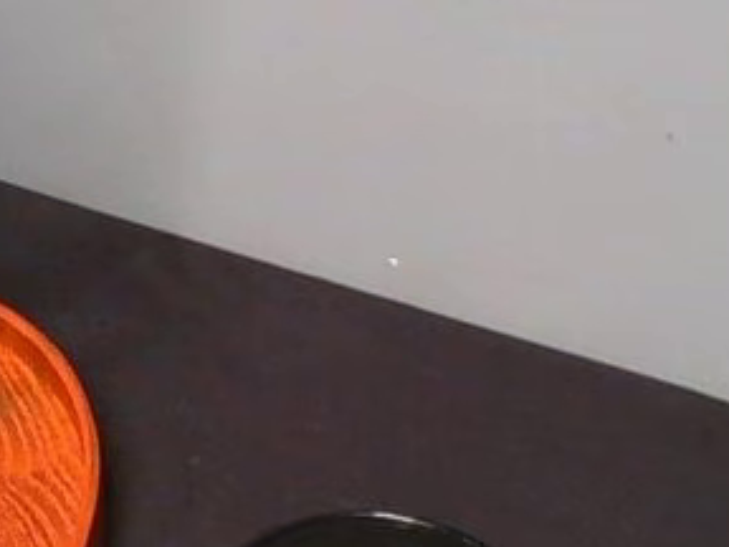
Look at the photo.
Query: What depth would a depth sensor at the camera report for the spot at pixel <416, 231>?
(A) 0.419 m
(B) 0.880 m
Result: (A)
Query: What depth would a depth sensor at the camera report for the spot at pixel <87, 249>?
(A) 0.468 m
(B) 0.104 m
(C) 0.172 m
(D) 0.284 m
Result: (A)
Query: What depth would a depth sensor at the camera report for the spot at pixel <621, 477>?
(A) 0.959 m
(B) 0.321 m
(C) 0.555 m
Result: (B)
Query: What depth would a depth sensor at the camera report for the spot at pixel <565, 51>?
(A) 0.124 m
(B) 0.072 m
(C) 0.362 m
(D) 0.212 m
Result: (C)
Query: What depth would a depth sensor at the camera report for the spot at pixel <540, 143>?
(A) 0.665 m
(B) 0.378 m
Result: (B)
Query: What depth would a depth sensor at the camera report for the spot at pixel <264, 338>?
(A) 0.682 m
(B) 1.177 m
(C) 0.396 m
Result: (C)
